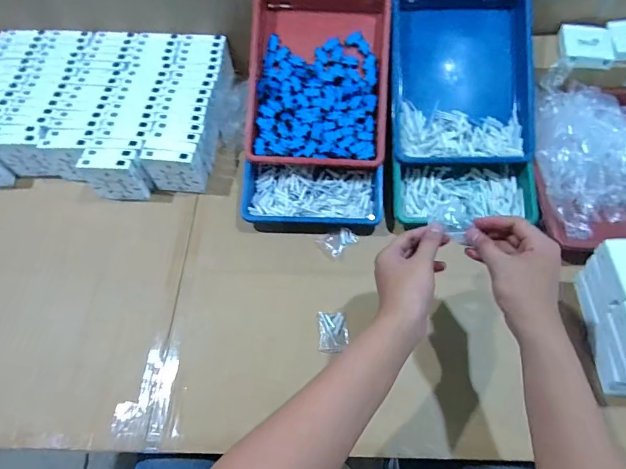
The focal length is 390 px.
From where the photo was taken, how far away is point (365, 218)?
66.0 centimetres

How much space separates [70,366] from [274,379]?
11.77 inches

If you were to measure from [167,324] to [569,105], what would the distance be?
0.773 metres

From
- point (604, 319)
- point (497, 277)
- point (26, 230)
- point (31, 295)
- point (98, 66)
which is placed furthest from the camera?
point (98, 66)

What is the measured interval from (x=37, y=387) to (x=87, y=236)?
25.9 centimetres

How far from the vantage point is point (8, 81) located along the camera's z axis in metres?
0.775

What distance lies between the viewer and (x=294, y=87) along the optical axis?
0.707m

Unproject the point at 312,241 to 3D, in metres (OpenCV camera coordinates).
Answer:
(0.000, 0.014, 0.654)

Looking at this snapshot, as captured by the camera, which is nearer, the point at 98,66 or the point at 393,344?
the point at 393,344

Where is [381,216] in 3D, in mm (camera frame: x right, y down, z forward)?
(119, -29, 660)

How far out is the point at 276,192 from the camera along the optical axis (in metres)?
0.699

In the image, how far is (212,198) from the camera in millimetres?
724

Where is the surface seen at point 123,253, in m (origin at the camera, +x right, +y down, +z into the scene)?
(-0.327, 0.034, 0.690)

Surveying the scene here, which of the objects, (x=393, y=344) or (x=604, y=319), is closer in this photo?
(x=393, y=344)

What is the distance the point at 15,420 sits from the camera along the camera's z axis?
54.1cm

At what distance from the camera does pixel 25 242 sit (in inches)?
27.44

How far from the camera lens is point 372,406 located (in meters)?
0.363

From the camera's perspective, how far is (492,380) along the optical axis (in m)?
0.527

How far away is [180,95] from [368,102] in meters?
0.343

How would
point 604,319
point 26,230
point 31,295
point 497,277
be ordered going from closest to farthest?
point 497,277 < point 604,319 < point 31,295 < point 26,230

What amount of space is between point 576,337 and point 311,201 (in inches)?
18.99

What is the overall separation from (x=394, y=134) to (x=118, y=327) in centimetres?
54.9
